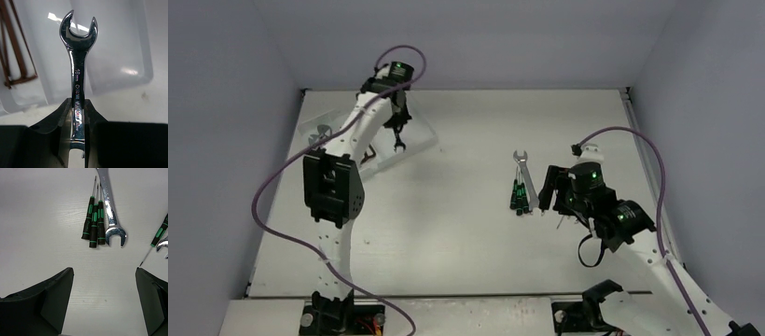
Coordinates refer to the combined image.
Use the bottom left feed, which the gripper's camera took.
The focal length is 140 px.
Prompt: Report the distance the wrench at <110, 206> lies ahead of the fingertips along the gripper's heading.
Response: 18.9 centimeters

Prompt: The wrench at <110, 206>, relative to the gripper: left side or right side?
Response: right

